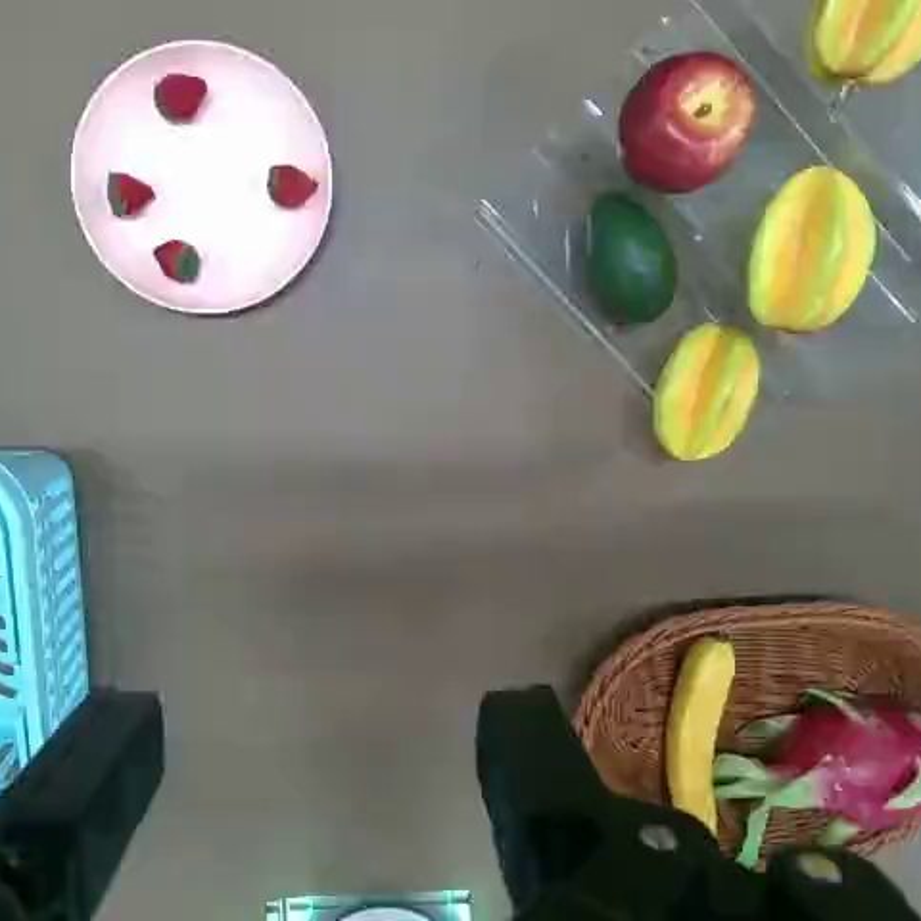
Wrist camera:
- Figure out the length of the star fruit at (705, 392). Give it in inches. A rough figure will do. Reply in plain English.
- Physically, the star fruit at (705, 392) is about 4 in in length.
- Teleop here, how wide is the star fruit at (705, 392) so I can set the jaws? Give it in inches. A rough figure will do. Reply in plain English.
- The real-world width of the star fruit at (705, 392) is close to 3 in.
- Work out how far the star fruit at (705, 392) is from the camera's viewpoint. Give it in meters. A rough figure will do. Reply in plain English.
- The camera sees the star fruit at (705, 392) at a depth of 0.54 m.
